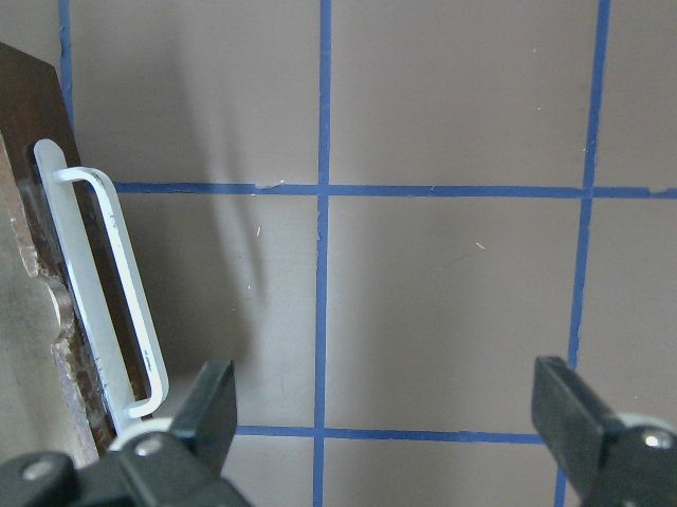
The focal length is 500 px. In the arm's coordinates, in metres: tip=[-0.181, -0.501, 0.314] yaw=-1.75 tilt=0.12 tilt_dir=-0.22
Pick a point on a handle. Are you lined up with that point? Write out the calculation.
Handle: pixel (57, 174)
Where the gripper would land: (365, 264)
Gap right in the picture ≈ -0.191 m
Gap up in the picture ≈ 0.076 m
Picture right, in the arm's axes = (cos(yaw), sin(yaw)) = (cos(-1.75), sin(-1.75)) = (-0.178, -0.984)
Picture up, in the arm's axes = (-sin(yaw), cos(yaw)) = (0.984, -0.178)
Move = gap right · picture right + gap up · picture up = -0.191 · (-0.178, -0.984) + 0.076 · (0.984, -0.178) = (0.109, 0.174) m
Target = tip + move = (-0.181, -0.501) + (0.109, 0.174) = (-0.072, -0.327) m
Length of the move = √(0.109² + 0.174²) = 0.205 m
Lined up (within 0.02 m)? 0.205 ≥ 0.02, so no
